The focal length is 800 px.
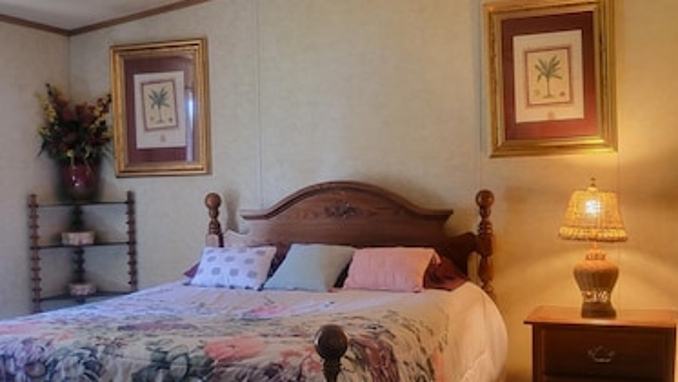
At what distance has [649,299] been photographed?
401 centimetres

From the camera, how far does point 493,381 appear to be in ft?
13.0

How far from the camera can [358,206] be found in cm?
446

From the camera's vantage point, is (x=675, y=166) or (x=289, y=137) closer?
(x=675, y=166)

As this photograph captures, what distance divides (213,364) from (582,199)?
6.81ft

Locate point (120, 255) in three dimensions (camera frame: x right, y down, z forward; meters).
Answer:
(-1.41, 0.42, 5.19)

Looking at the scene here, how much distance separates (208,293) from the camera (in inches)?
158

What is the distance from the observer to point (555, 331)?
369 cm

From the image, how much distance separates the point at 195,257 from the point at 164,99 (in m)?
1.00

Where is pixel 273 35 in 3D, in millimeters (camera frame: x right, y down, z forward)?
(-387, -920, 4787)

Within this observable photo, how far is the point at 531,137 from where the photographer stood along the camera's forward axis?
165 inches

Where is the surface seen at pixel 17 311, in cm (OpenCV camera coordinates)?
(-194, 73, 485)

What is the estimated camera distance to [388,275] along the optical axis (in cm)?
400

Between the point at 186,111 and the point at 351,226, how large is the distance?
1.33 m

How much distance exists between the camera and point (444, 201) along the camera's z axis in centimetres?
439

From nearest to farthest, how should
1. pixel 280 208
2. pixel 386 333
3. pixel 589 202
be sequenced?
1. pixel 386 333
2. pixel 589 202
3. pixel 280 208

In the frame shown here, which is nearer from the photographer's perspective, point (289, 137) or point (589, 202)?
point (589, 202)

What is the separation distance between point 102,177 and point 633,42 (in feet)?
10.8

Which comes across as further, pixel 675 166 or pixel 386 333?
pixel 675 166

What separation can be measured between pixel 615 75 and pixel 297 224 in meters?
1.89

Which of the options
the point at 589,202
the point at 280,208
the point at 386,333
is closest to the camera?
the point at 386,333

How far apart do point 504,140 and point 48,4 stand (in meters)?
2.69

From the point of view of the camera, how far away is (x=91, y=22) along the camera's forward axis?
16.9 feet
